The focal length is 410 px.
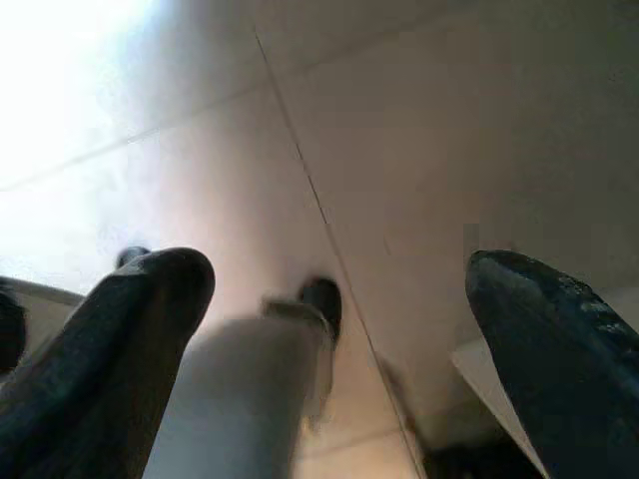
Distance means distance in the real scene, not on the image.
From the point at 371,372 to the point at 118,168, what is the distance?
1.738 ft

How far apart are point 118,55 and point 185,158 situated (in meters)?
0.202

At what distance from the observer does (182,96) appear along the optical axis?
64.0 cm

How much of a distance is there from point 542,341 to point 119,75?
739 mm

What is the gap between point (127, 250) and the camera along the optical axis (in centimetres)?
65.7

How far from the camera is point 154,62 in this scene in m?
0.643

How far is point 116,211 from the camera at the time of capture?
659 mm

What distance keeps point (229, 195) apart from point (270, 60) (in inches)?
8.63

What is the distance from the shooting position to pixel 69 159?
2.186ft

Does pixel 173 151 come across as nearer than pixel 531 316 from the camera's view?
No

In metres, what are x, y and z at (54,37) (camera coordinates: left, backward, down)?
(0.437, -0.665, -0.330)

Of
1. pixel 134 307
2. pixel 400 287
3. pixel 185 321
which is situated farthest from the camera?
pixel 400 287

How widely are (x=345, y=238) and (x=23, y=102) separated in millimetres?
586

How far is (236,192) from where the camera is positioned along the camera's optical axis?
2.103 ft

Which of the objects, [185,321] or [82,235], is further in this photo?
[82,235]

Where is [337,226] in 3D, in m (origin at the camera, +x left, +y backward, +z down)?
(-0.030, -0.633, -0.017)

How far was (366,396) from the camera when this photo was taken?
0.660m

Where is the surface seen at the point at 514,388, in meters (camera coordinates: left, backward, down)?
(-0.040, -0.082, 0.031)

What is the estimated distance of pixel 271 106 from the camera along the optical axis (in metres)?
0.629

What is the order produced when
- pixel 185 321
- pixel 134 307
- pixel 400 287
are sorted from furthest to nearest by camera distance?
pixel 400 287 > pixel 185 321 > pixel 134 307

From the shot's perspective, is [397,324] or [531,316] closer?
[531,316]

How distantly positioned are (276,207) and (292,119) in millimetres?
139

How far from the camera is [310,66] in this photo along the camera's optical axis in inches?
24.43
